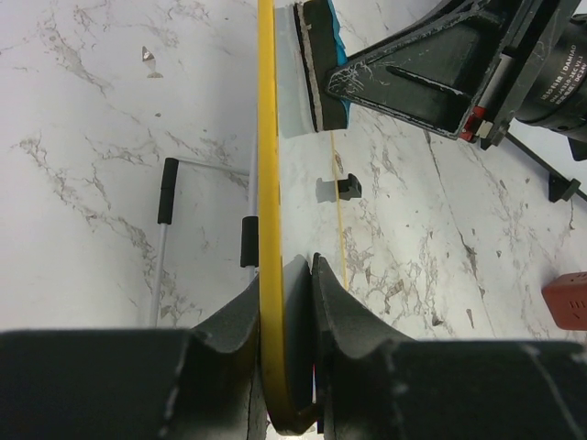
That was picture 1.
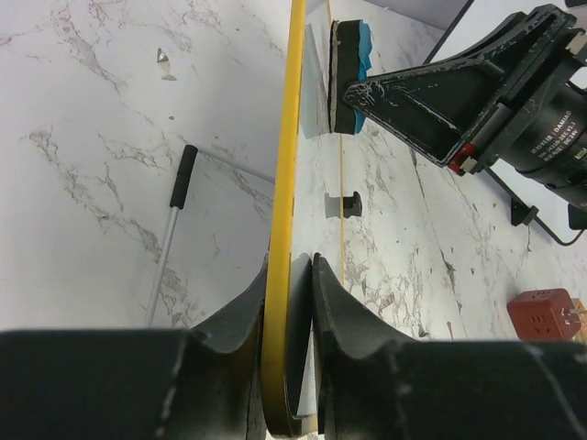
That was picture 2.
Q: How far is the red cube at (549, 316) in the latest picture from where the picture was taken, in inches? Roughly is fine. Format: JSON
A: {"answer_in": 18}
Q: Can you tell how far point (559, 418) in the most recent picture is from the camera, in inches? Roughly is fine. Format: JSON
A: {"answer_in": 1}
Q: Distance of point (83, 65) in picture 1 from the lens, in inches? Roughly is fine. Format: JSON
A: {"answer_in": 11}
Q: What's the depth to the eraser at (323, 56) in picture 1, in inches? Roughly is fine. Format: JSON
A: {"answer_in": 8}
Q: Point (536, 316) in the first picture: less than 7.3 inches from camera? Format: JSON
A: {"answer": false}
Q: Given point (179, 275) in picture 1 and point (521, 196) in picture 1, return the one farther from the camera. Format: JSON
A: {"answer": "point (521, 196) in picture 1"}
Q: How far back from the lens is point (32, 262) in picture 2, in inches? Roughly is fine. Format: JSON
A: {"answer_in": 9}
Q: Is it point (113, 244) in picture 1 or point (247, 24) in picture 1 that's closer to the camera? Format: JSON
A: {"answer": "point (113, 244) in picture 1"}
